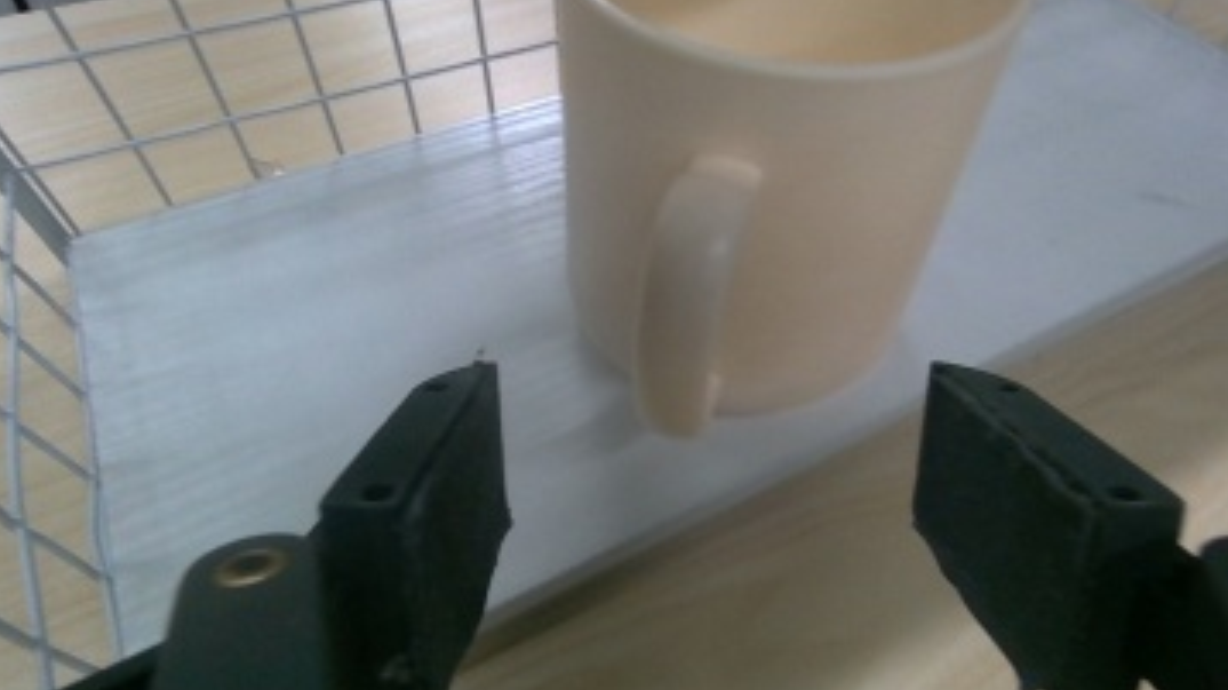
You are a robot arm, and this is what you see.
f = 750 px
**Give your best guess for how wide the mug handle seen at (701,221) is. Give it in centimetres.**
1.3 cm

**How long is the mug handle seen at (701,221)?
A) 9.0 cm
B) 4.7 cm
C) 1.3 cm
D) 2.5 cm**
B)

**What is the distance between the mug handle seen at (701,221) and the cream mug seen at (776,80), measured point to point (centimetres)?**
2.3 cm

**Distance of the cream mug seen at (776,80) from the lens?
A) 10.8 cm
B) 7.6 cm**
A)

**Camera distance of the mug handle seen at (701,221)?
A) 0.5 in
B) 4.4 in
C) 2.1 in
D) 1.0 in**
B)

